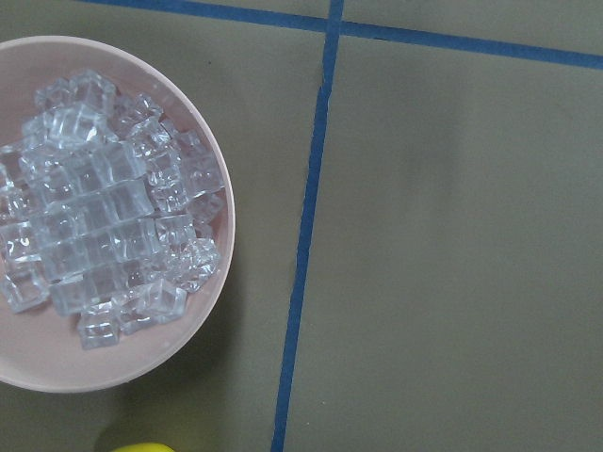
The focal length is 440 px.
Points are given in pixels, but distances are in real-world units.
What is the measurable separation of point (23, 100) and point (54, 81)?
0.085 feet

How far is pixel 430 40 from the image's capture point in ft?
1.081

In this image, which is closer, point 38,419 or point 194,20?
point 194,20

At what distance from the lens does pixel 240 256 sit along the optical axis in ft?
1.129

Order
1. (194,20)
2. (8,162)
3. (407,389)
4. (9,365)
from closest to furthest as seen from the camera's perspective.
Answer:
(9,365) < (8,162) < (194,20) < (407,389)

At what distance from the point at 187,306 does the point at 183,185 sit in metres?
0.083

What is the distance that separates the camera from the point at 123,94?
28.6 cm

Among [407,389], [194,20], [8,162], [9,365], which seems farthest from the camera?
[407,389]

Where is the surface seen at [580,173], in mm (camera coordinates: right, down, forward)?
(216, -39, 337)

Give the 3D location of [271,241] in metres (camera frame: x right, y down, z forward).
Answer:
(-0.024, 0.013, 0.343)

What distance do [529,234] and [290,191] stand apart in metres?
0.191

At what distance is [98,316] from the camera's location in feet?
0.977

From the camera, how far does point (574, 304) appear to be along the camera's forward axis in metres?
0.346

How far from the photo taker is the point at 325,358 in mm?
351

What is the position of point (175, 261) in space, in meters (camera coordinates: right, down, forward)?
(-0.086, 0.025, 0.295)

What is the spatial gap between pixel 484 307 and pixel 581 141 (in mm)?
148

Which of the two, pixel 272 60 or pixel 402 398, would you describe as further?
pixel 402 398

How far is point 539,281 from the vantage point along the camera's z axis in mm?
345

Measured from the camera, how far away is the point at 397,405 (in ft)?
1.162

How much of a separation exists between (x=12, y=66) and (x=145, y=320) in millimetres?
177

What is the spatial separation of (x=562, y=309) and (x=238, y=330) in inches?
10.20

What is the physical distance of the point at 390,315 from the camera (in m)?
0.348

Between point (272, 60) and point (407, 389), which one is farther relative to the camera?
point (407, 389)
